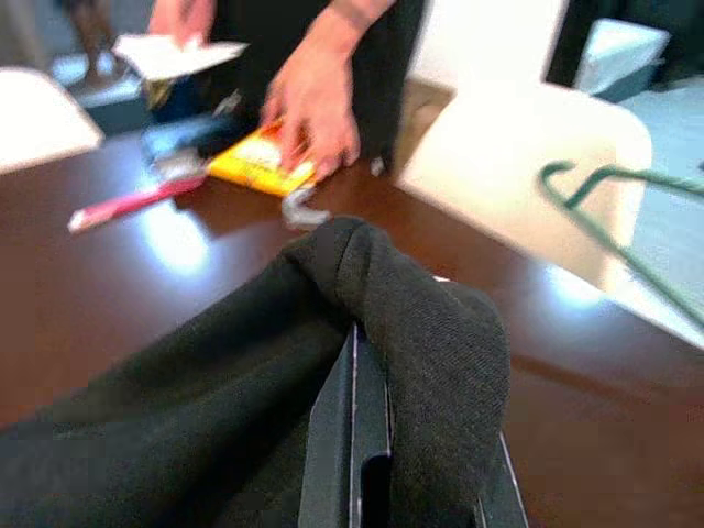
* **pixel (x=398, y=290) depth estimate:** 0.084 m.
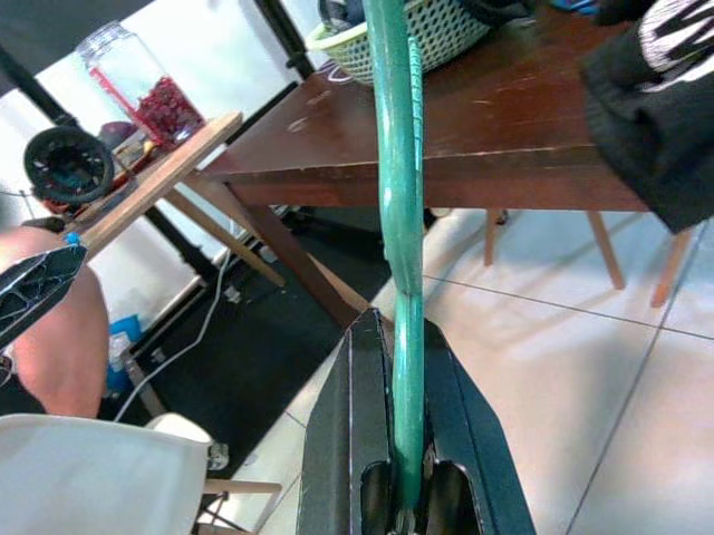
* **pixel (x=560, y=501) depth estimate:** 0.774 m.
